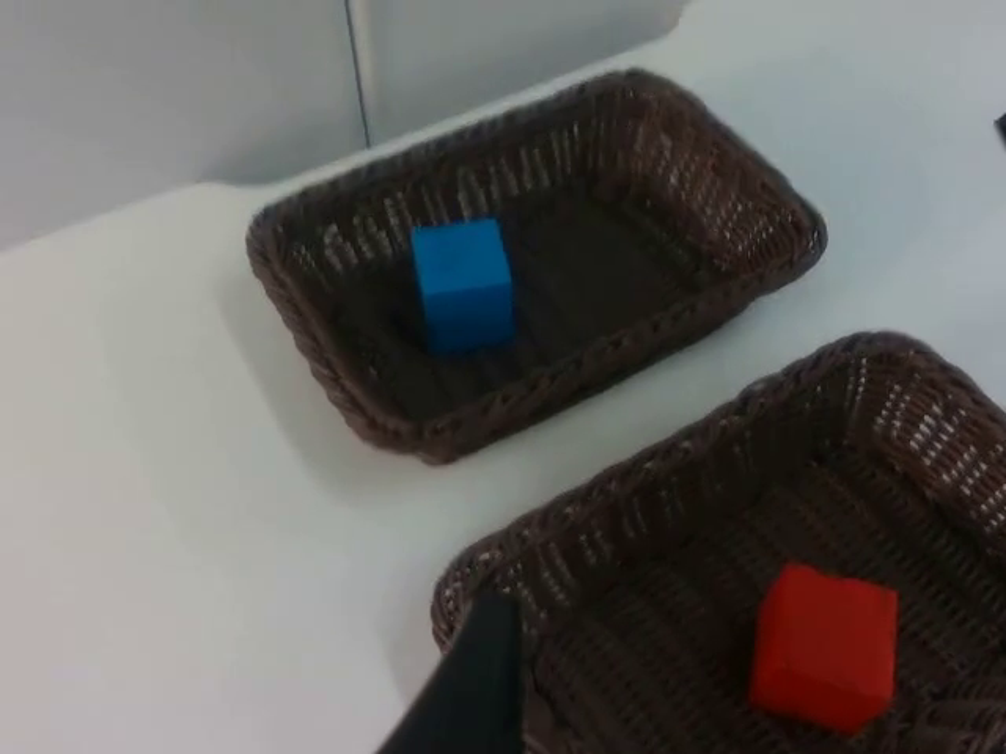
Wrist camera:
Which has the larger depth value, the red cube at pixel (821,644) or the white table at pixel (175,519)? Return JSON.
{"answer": "white table"}
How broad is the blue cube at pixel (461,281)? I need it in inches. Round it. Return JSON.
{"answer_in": 2}
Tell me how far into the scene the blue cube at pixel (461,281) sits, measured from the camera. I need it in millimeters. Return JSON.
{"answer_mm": 517}
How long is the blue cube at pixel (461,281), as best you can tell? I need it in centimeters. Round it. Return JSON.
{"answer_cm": 7}
